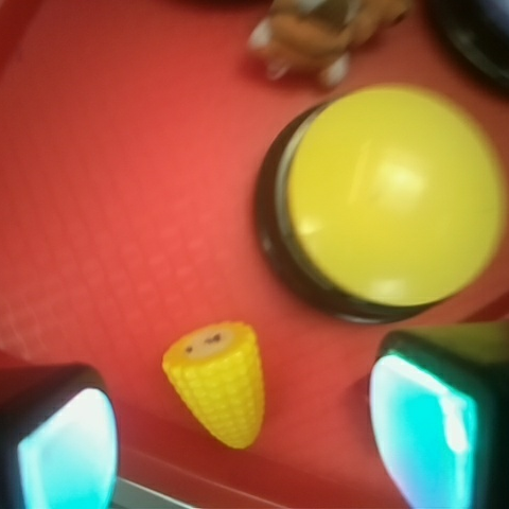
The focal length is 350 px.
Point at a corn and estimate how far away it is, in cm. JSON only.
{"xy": [218, 382], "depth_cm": 10.7}
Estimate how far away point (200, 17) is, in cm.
14.1
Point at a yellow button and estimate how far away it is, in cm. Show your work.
Location: (392, 195)
Edge pixels: (318, 115), (474, 278)
Span in the image = sqrt((474 - 318)^2 + (278 - 115)^2) = 226 px
Real span: about 7.1 cm
Distance = focal length * real span / span in the image = 350 * 7.1 / 226 = 11.0 cm
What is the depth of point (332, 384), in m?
0.136
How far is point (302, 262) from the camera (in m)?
0.111
